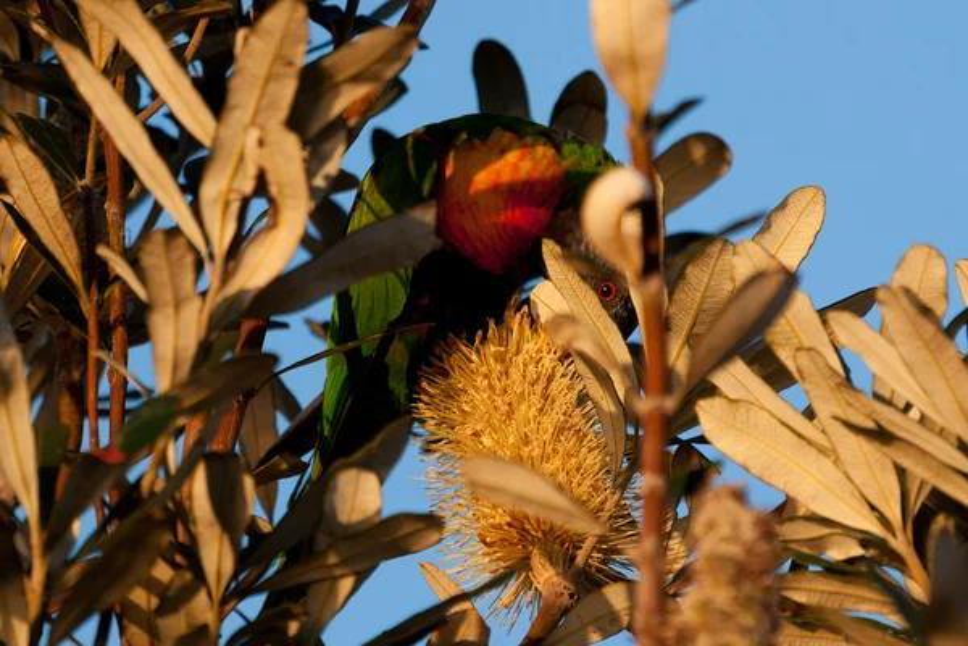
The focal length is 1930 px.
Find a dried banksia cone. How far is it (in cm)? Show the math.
Location: (528, 433)
Edges: (483, 336), (547, 588)
Size in the image = √((547 − 483)² + (588 − 336)²) = 260 px
Actual size ≈ 11.3 cm
Distance from the camera = focal length × actual size / size in the image = 1930 × 11.3 / 260 = 83.9 cm
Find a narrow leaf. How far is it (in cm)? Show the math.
Location: (129, 139)
Edges: (55, 37), (205, 252)
Size in the image = √((205 − 55)² + (252 − 37)²) = 262 px
Actual size ≈ 9.1 cm
Distance from the camera = focal length × actual size / size in the image = 1930 × 9.1 / 262 = 67.0 cm
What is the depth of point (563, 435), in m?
0.830
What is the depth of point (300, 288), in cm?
66.4
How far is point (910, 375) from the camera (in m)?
0.662
